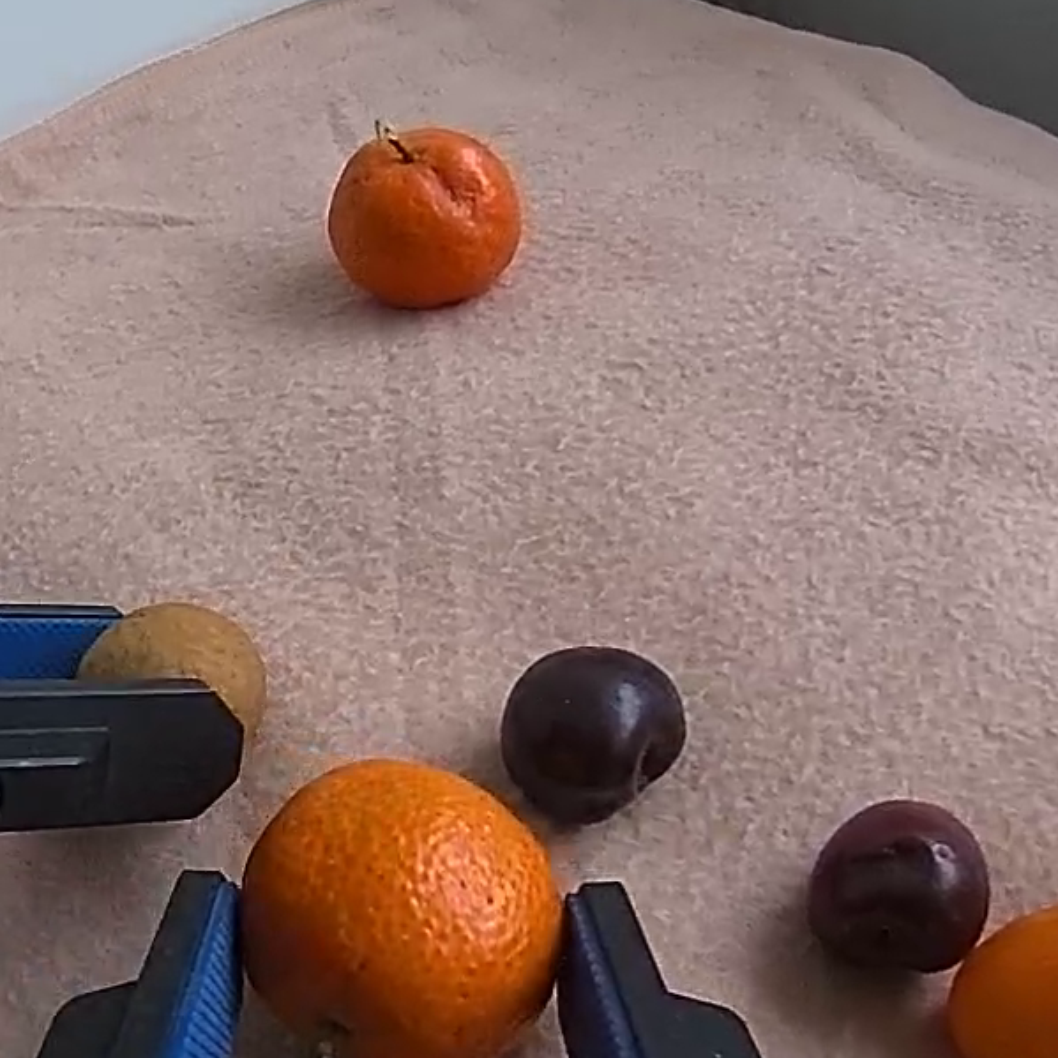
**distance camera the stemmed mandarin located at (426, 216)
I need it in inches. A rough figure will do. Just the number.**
8

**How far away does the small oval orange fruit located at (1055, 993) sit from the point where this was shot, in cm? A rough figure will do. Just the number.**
11

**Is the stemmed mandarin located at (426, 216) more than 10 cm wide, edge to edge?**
Nope.

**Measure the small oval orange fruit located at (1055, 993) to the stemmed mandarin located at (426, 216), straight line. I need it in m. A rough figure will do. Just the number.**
0.18

